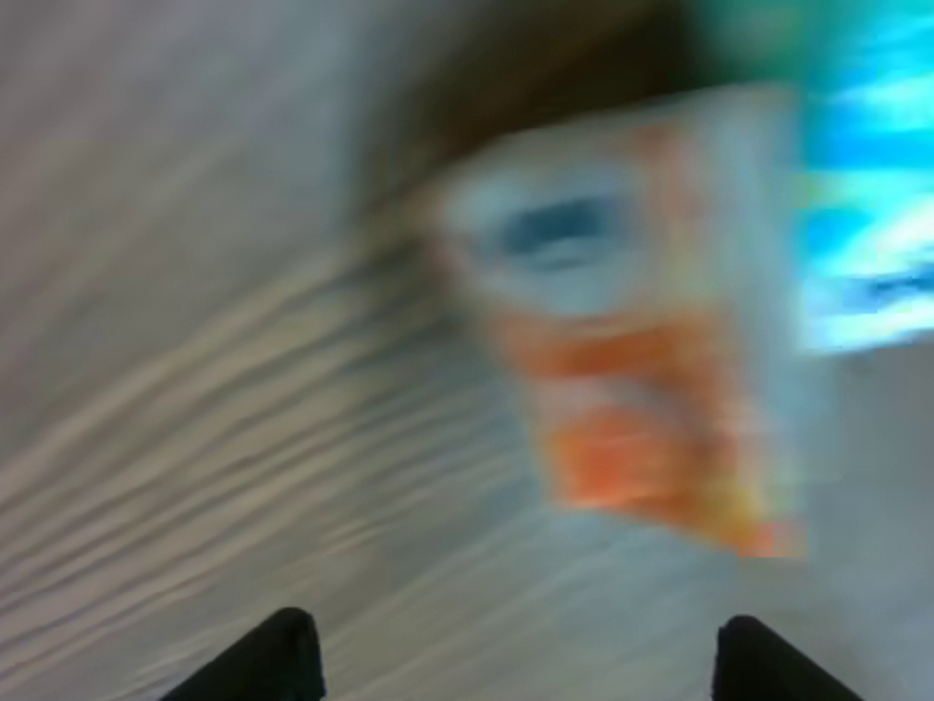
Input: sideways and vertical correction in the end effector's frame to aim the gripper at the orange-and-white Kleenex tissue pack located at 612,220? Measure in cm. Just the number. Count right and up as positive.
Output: [1.3, 5.1]
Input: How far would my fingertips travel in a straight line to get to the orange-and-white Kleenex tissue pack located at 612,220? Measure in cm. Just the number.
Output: 6.0
